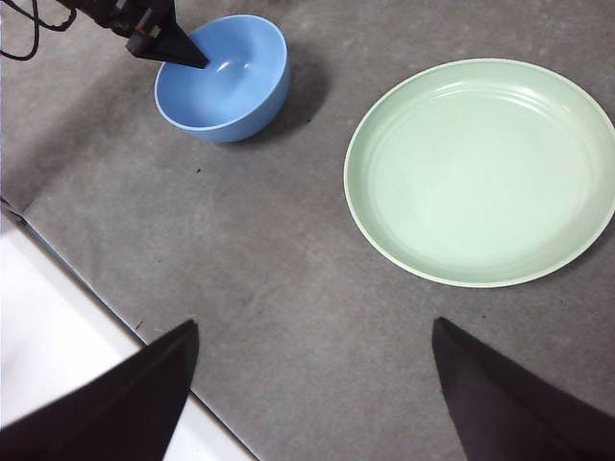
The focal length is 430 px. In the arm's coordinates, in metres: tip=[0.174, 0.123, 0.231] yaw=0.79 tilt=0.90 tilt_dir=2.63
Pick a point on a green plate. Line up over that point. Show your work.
Green plate: at (480, 173)
Spot straight below the gripper: (407, 407)
Gap right in the picture ≈ 0.075 m
Gap up in the picture ≈ 0.174 m
Picture right, in the arm's axes = (cos(yaw), sin(yaw)) = (cos(0.79), sin(0.79)) = (0.704, 0.710)
Picture up, in the arm's axes = (-sin(yaw), cos(yaw)) = (-0.710, 0.704)
Move = gap right * picture right + gap up * picture up = 0.075 * (0.704, 0.710) + 0.174 * (-0.710, 0.704) = (-0.071, 0.176) m
Goal = tip + move = (0.174, 0.123) + (-0.071, 0.176) = (0.103, 0.299) m
Distance to move = sqrt((-0.071)^2 + 0.176^2) = 0.190 m
Already lined up (within 0.02 m)? 0.190 >= 0.02, so no
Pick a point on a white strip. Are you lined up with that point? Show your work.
White strip: at (67, 327)
Spot straight below the gripper: (407, 407)
Gap right in the picture ≈ -0.304 m
Gap up in the picture ≈ 0.074 m
Picture right, in the arm's axes = (cos(yaw), sin(yaw)) = (cos(0.79), sin(0.79)) = (0.704, 0.710)
Picture up, in the arm's axes = (-sin(yaw), cos(yaw)) = (-0.710, 0.704)
Move = gap right * picture right + gap up * picture up = -0.304 * (0.704, 0.710) + 0.074 * (-0.710, 0.704) = (-0.267, -0.164) m
Goal = tip + move = (0.174, 0.123) + (-0.267, -0.164) = (-0.093, -0.041) m
Distance to move = sqrt((-0.267)^2 + (-0.164)^2) = 0.313 m
Lined up (within 0.02 m)? 0.313 >= 0.02, so no
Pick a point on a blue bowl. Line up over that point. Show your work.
Blue bowl: at (225, 83)
Spot straight below the gripper: (407, 407)
Gap right in the picture ≈ -0.162 m
Gap up in the picture ≈ 0.324 m
Picture right, in the arm's axes = (cos(yaw), sin(yaw)) = (cos(0.79), sin(0.79)) = (0.704, 0.710)
Picture up, in the arm's axes = (-sin(yaw), cos(yaw)) = (-0.710, 0.704)
Move = gap right * picture right + gap up * picture up = -0.162 * (0.704, 0.710) + 0.324 * (-0.710, 0.704) = (-0.344, 0.113) m
Goal = tip + move = (0.174, 0.123) + (-0.344, 0.113) = (-0.170, 0.236) m
Distance to move = sqrt((-0.344)^2 + 0.113^2) = 0.362 m
Already lined up (within 0.02 m)? 0.362 >= 0.02, so no
